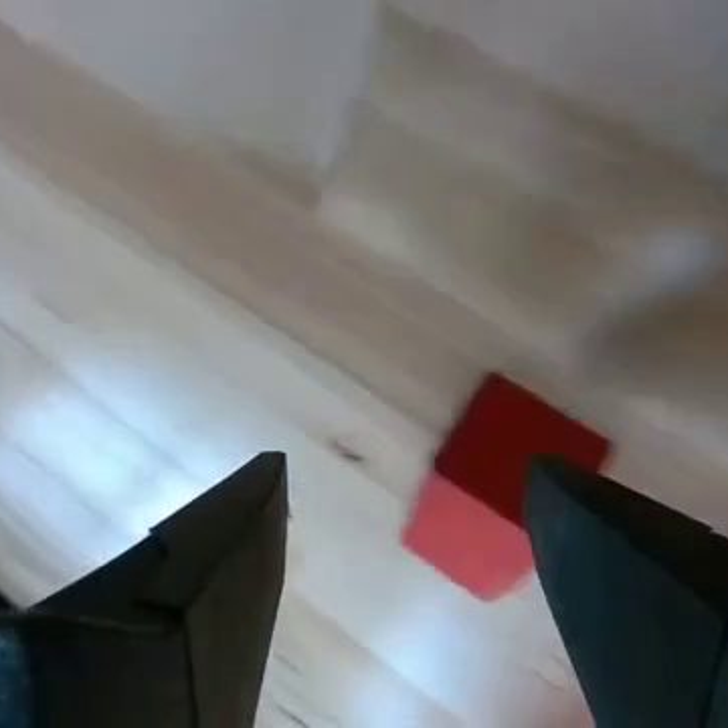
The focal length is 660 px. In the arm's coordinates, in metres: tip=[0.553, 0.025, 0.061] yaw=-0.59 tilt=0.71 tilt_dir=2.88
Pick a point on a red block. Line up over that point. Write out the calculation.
Red block: at (504, 486)
Spot straight below the gripper: (507, 389)
Gap right in the picture ≈ 0.006 m
Gap up in the picture ≈ -0.016 m
Picture right, in the arm's axes = (cos(yaw), sin(yaw)) = (cos(-0.59), sin(-0.59)) = (0.831, -0.556)
Picture up, in the arm's axes = (-sin(yaw), cos(yaw)) = (0.556, 0.831)
Move = gap right * picture right + gap up * picture up = 0.006 * (0.831, -0.556) + (-0.016) * (0.556, 0.831) = (-0.004, -0.017) m
Target = tip + move = (0.553, 0.025) + (-0.004, -0.017) = (0.549, 0.008) m
Distance to move = sqrt((-0.004)^2 + (-0.017)^2) = 0.017 m
Lined up before moving (within 0.02 m)? 0.017 < 0.02, so yes
